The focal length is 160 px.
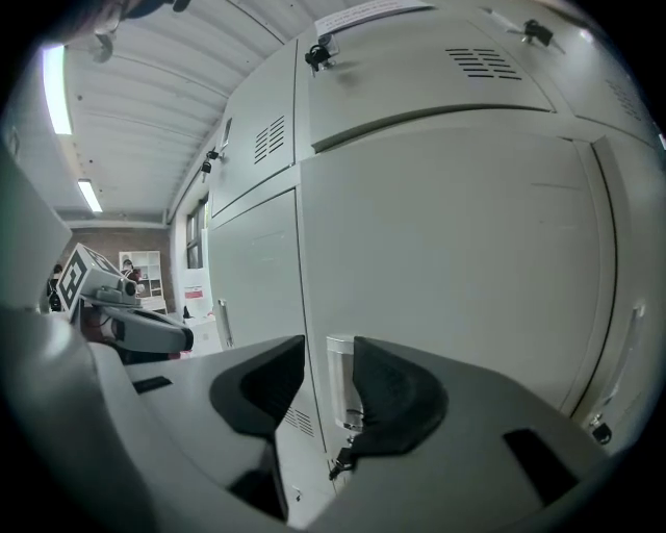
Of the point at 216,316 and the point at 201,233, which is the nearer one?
the point at 216,316

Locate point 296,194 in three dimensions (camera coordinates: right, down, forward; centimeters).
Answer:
(-4.1, -7.7, 16.7)

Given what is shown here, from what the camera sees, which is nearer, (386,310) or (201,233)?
(386,310)

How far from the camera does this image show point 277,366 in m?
0.068

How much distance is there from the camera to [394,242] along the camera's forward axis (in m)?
0.118

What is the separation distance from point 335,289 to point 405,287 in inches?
2.46

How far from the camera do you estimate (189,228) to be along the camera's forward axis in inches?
100.44

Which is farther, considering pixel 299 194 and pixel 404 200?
pixel 299 194

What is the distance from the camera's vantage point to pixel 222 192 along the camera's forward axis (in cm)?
27.0

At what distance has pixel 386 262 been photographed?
4.79 inches

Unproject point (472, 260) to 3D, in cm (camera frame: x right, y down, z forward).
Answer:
(9.9, -0.1, 8.9)

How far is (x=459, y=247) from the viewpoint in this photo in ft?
0.308

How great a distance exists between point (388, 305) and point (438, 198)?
0.092m

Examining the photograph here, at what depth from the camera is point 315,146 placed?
5.68 inches

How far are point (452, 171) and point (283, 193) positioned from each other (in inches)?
6.88

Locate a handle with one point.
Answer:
(340, 380)

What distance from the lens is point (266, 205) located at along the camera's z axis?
0.194m

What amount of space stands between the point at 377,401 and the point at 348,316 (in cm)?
7.8
